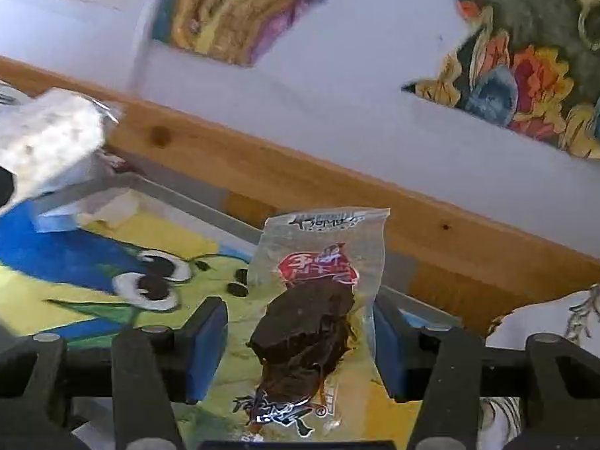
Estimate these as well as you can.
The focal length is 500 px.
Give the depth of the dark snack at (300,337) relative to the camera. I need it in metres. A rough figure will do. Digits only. 0.13
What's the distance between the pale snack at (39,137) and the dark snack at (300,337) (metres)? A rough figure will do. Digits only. 0.16
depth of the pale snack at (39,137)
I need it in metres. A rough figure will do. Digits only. 0.21
